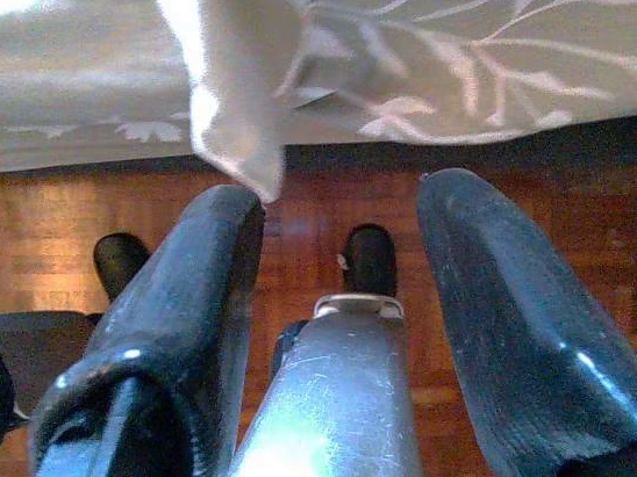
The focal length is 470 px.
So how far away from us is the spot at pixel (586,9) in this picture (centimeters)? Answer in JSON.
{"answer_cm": 17.1}
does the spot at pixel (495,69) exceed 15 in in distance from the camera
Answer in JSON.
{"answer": false}
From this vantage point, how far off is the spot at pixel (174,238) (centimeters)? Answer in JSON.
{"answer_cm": 7.1}
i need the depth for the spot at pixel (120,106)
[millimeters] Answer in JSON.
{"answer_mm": 258}
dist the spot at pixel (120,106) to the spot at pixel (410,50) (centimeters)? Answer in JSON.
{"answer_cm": 16.1}
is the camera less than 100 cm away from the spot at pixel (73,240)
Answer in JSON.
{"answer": true}
